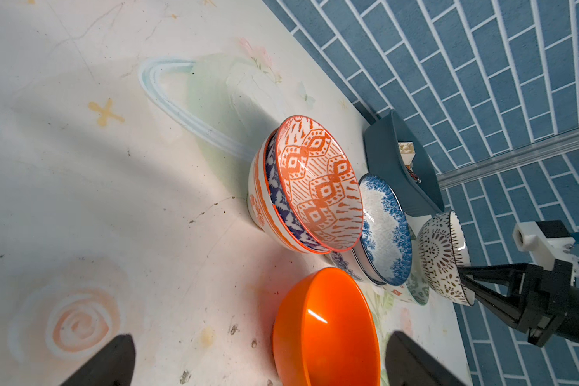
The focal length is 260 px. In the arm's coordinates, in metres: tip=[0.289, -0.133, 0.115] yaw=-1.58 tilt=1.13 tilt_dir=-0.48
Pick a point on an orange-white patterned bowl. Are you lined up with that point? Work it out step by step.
Orange-white patterned bowl: at (314, 168)
Spot straight below the gripper: (141, 333)
Offset right in the picture ≈ 0.135 m
Offset up in the picture ≈ 0.144 m
Picture right, in the arm's axes = (cos(yaw), sin(yaw)) = (cos(-1.58), sin(-1.58)) = (-0.009, -1.000)
Picture up, in the arm's axes = (-sin(yaw), cos(yaw)) = (1.000, -0.009)
Move = offset right · picture right + offset up · picture up = 0.135 · (-0.009, -1.000) + 0.144 · (1.000, -0.009) = (0.143, -0.136) m
Target = tip + move = (0.289, -0.133) + (0.143, -0.136) = (0.432, -0.269) m
Length of the move = √(0.143² + (-0.136)²) = 0.197 m
Lined up (within 0.02 m)? 0.197 ≥ 0.02, so no
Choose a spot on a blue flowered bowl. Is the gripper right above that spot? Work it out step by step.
Blue flowered bowl: at (384, 239)
Spot straight below the gripper: (141, 333)
Offset right in the picture ≈ 0.255 m
Offset up in the picture ≈ 0.093 m
Picture right, in the arm's axes = (cos(yaw), sin(yaw)) = (cos(-1.58), sin(-1.58)) = (-0.009, -1.000)
Picture up, in the arm's axes = (-sin(yaw), cos(yaw)) = (1.000, -0.009)
Move = offset right · picture right + offset up · picture up = 0.255 · (-0.009, -1.000) + 0.093 · (1.000, -0.009) = (0.091, -0.256) m
Target = tip + move = (0.289, -0.133) + (0.091, -0.256) = (0.380, -0.389) m
Length of the move = √(0.091² + (-0.256)²) = 0.272 m
Lined up (within 0.02 m)? 0.272 ≥ 0.02, so no
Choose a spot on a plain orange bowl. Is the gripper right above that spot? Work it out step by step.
Plain orange bowl: at (325, 341)
Spot straight below the gripper: (141, 333)
Offset right in the picture ≈ 0.174 m
Offset up in the picture ≈ -0.009 m
Picture right, in the arm's axes = (cos(yaw), sin(yaw)) = (cos(-1.58), sin(-1.58)) = (-0.009, -1.000)
Picture up, in the arm's axes = (-sin(yaw), cos(yaw)) = (1.000, -0.009)
Move = offset right · picture right + offset up · picture up = 0.174 · (-0.009, -1.000) + (-0.009) · (1.000, -0.009) = (-0.011, -0.174) m
Target = tip + move = (0.289, -0.133) + (-0.011, -0.174) = (0.278, -0.307) m
Length of the move = √((-0.011)² + (-0.174)²) = 0.174 m
Lined up (within 0.02 m)? 0.174 ≥ 0.02, so no
